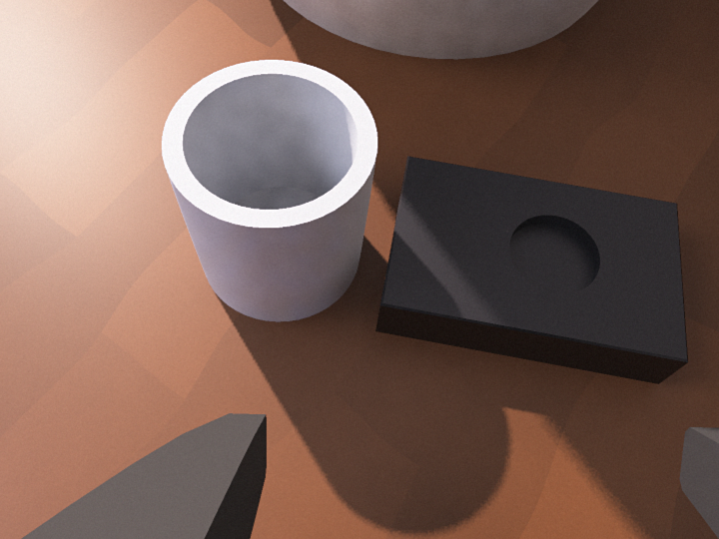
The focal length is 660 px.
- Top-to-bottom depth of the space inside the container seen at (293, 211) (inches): 1.7
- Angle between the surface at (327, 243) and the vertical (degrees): 1
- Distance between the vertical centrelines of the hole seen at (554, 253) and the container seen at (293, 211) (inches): 2.8
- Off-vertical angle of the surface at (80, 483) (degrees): 90
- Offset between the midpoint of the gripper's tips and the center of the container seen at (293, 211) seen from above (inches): 3.0
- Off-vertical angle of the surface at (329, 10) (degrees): 20
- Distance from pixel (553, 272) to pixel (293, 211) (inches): 2.9
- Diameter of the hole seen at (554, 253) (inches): 0.9
